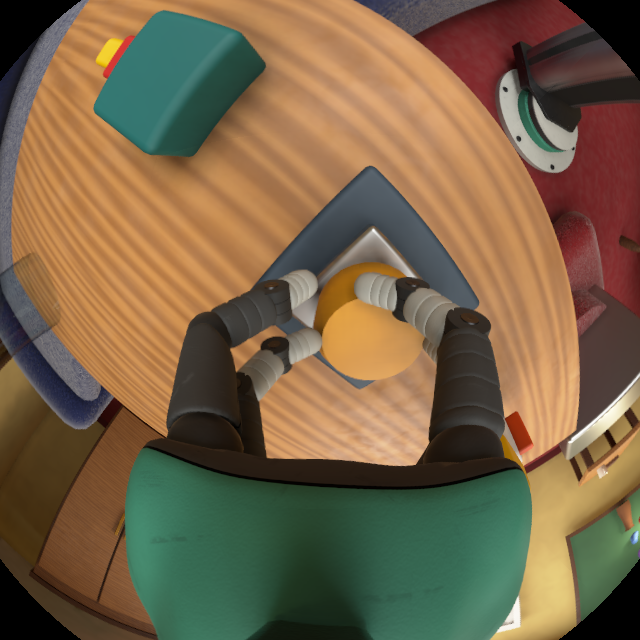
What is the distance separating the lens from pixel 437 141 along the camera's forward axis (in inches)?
4.72

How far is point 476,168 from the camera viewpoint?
12.4 centimetres

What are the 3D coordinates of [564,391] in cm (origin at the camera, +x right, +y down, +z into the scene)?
(38.8, 11.3, 22.7)

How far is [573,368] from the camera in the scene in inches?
8.01

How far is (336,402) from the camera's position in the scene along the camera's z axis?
257mm

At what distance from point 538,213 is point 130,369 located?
52.4cm

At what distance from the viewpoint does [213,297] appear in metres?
0.202

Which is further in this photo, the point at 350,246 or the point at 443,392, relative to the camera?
the point at 350,246

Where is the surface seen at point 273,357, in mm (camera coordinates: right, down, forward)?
(-24, 19, 121)

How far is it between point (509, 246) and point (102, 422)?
418.8cm

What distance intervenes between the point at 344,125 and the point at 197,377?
0.167 m

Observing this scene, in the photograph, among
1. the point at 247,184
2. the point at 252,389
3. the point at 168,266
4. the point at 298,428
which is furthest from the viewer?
the point at 298,428

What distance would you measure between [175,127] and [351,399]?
28.5cm

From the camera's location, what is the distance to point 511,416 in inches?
7.83

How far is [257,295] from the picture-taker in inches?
3.79

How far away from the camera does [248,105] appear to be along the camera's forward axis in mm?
118

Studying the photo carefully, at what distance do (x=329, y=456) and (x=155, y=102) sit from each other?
0.435m

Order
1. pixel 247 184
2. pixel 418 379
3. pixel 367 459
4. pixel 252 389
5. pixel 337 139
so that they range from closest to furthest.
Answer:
1. pixel 252 389
2. pixel 337 139
3. pixel 247 184
4. pixel 418 379
5. pixel 367 459

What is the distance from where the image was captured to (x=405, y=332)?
134 mm

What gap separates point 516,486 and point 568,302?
0.919 feet

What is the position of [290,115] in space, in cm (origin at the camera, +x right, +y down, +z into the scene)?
(-2.0, -14.0, 12.2)

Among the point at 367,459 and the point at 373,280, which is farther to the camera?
the point at 367,459

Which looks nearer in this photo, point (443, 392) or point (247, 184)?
point (443, 392)
